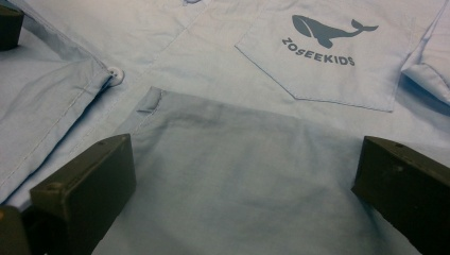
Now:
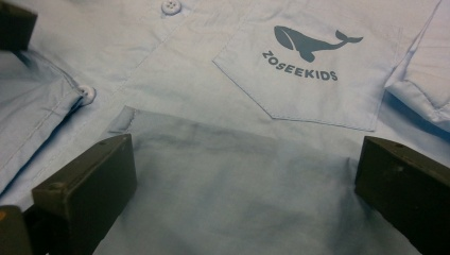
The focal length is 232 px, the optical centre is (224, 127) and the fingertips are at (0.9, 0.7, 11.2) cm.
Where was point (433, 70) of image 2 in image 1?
[447, 55]
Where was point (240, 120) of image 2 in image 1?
[264, 100]
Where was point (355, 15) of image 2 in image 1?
[369, 5]
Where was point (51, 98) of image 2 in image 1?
[83, 77]
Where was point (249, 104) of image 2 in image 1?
[273, 86]
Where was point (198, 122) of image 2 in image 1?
[224, 103]
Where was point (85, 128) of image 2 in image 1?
[116, 106]
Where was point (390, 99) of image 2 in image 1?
[405, 82]
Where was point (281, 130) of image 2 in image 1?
[304, 109]
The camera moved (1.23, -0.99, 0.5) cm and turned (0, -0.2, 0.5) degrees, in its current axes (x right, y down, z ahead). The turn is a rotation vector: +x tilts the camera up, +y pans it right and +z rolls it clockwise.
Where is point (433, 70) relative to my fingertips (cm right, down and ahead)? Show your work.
Match in image 1: (447, 55)
Lens distortion: small
With the camera's turn undone = (447, 55) rotated by (0, 0.2, -0.5) degrees = (448, 53)
Disparity in y = 53 - 70 = -17 px
Pixels from centre = 53 - 127 = -74 px
Depth = (focal length * move down - pixels from centre * move ahead) / disparity = (232 * (-0.99) - (-74) * 0.5) / (-17) = (-229.68 - (-37)) / (-17) = -192.68 / (-17) = 11.3 cm
Right of the camera = (x - centre x) * depth / focal length = (433 - 224) * 11.3 / 232 = 10.2 cm
Down from the camera = (y - centre y) * depth / focal length = (70 - 127) * 11.3 / 232 = -2.8 cm
Offset = (right, down, depth) - fingertips = (10.2, -2.8, 11.3) - (0.9, 0.7, 11.2) = (9.3, -3.5, 0.1) cm
Between the fingers? no
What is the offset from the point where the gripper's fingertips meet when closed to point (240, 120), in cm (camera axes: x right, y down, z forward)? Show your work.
Match in image 1: (264, 100)
Lens distortion: small
With the camera's turn undone = (264, 100) rotated by (0, 0.2, -0.5) degrees = (265, 100)
Disparity in x = 265 - 240 = 25 px
Pixels from centre = 265 - 224 = 41 px
Depth = (focal length * move right - pixels from centre * move ahead) / disparity = (232 * 1.23 - 41 * 0.5) / 25 = (285.36 - 20.5) / 25 = 264.86 / 25 = 10.6 cm
Right of the camera = (x - centre x) * depth / focal length = (240 - 224) * 10.6 / 232 = 0.7 cm
Down from the camera = (y - centre y) * depth / focal length = (120 - 127) * 10.6 / 232 = -0.3 cm
Offset = (right, down, depth) - fingertips = (0.7, -0.3, 10.6) - (0.9, 0.7, 11.2) = (-0.2, -1.0, -0.6) cm
Between the fingers? maybe
